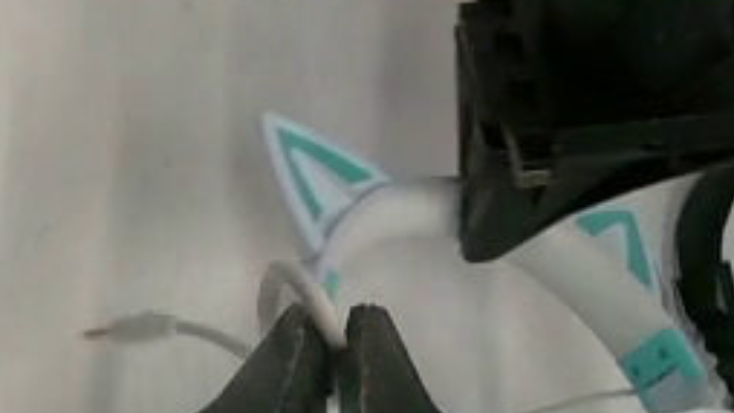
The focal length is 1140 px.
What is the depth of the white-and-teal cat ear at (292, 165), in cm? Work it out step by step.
Physical size: about 3.3 cm
Edge pixels: (263, 138), (342, 211)
Size in the image = sqrt((342 - 263)^2 + (211 - 138)^2) = 108 px
Distance from the camera = focal length * physical size / size in the image = 1140 * 3.3 / 108 = 34.8 cm
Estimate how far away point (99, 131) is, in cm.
43.4
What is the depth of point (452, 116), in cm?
51.8
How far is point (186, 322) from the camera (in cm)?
43.8
